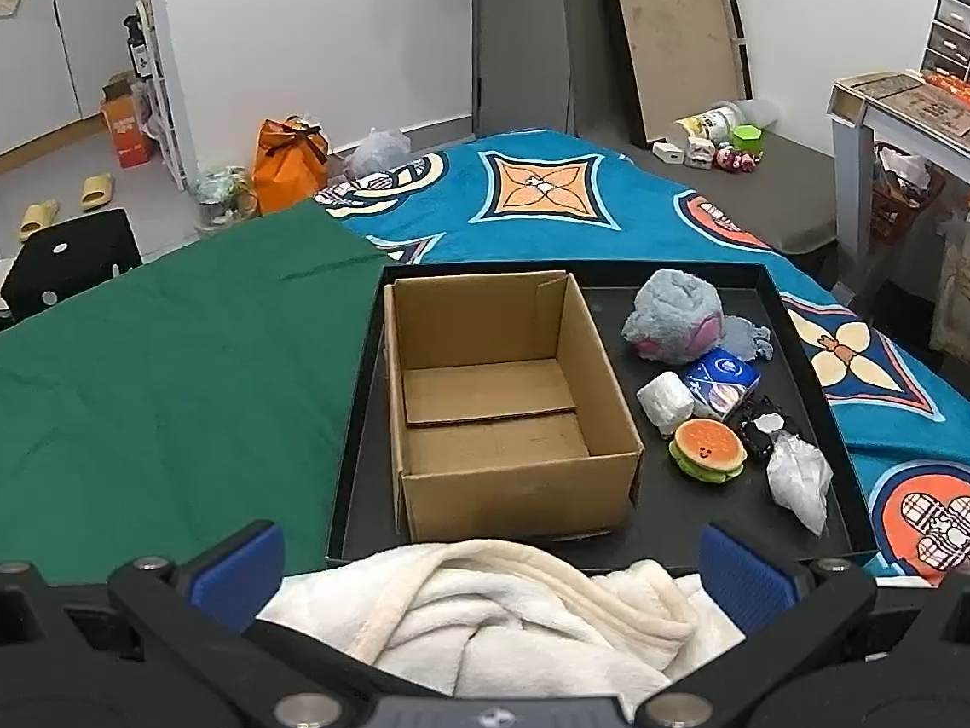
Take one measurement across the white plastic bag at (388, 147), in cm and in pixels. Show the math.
Actual size ≈ 15.4 cm
Edges: (351, 158), (409, 142)
Size in the image = √((409 − 351)² + (158 − 142)²) = 60 px
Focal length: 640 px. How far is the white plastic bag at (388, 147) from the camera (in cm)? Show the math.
Depth = focal length × actual size ÷ size in the image = 640 × 15.4 ÷ 60 = 164.3 cm
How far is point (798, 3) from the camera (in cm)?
89.4
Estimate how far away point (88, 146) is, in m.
2.001
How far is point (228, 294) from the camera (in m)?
0.640
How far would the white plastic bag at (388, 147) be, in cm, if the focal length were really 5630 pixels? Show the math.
Depth = focal length × actual size ÷ size in the image = 5630 × 15.4 ÷ 60 = 1445.0 cm
